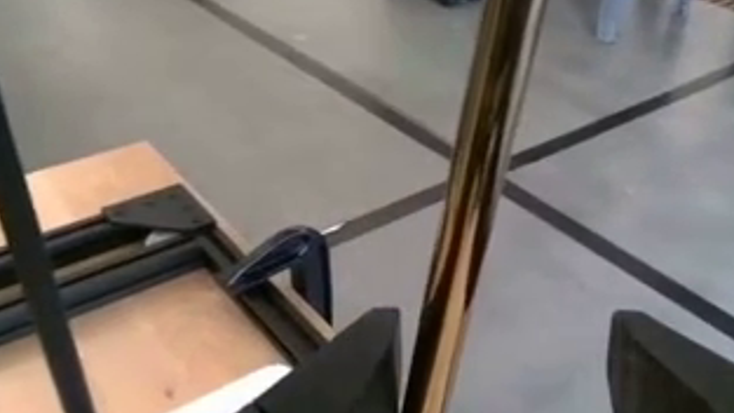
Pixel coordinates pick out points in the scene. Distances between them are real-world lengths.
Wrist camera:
How far would I have to move to get from pixel (484, 113) to pixel (57, 315) in a straight line?
10 centimetres.

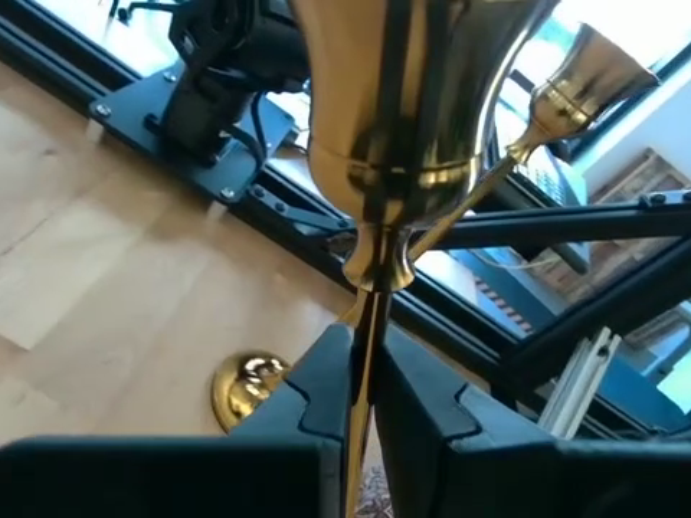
How far would I have to move to get from pixel (405, 446) to pixel (43, 312) in a straight line?
23 centimetres.

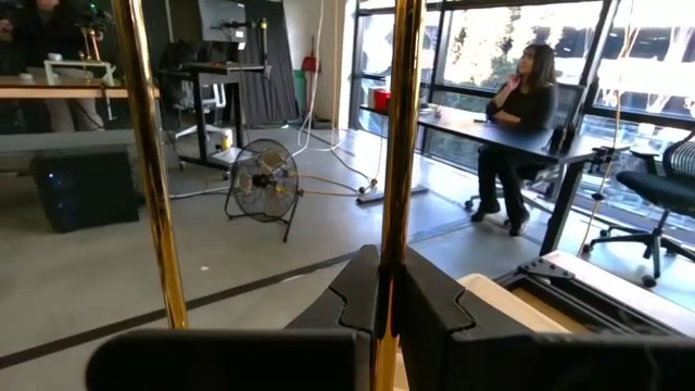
How far would I have to move to get from pixel (430, 79) to pixel (37, 306) in a straight line?
382 centimetres.

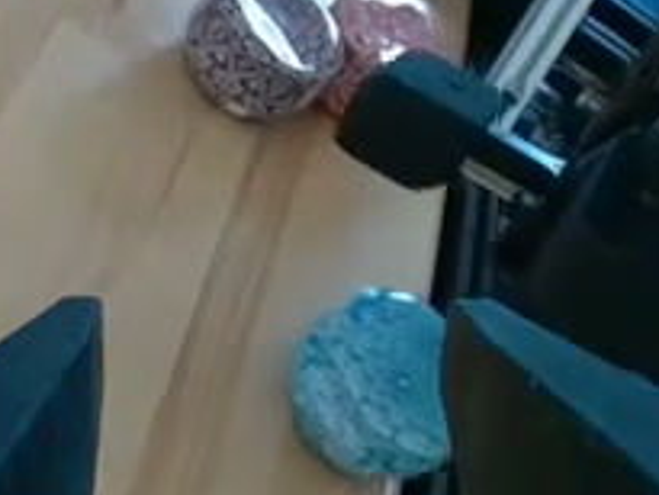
How far would I have to move to get from pixel (268, 43) to pixel (499, 400) in a straight line?
33 centimetres.

